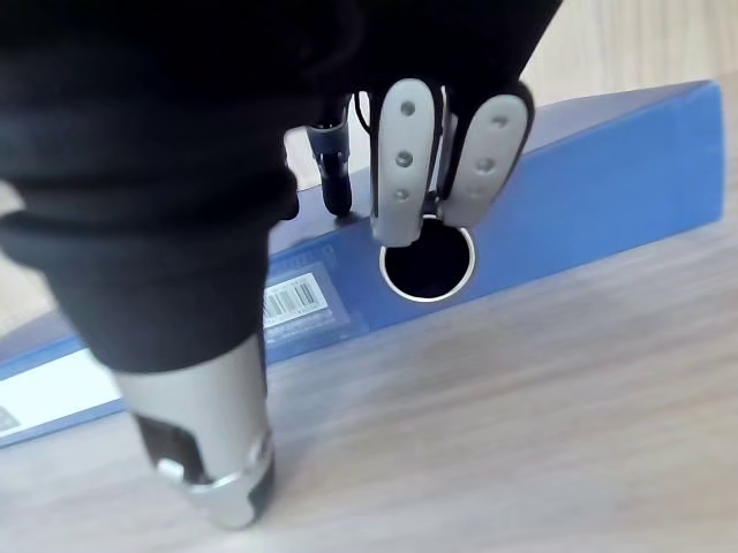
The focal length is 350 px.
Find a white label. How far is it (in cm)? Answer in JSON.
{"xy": [293, 298], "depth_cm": 14.5}
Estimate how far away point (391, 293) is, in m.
0.143
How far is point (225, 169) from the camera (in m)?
0.048
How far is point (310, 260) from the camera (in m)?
0.139
